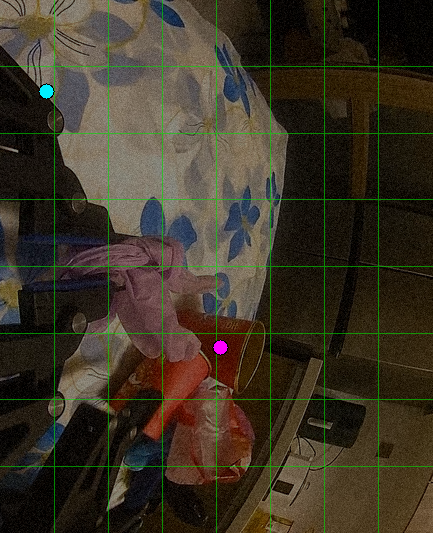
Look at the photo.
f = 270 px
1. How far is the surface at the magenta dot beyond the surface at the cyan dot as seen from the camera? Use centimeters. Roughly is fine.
14 centimeters
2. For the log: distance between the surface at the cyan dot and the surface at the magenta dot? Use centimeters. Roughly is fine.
23 centimeters
